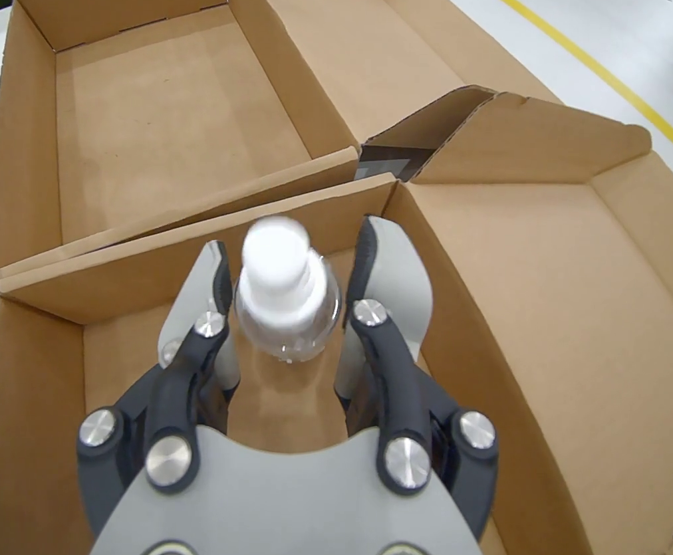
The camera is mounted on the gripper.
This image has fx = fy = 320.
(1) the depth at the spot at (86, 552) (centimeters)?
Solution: Around 15.2 centimeters.
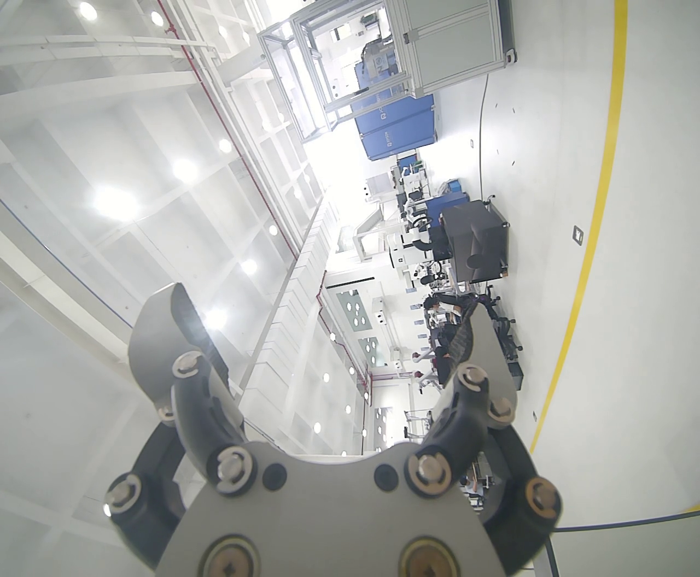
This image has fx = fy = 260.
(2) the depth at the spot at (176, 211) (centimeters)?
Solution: Around 394.5 centimeters.
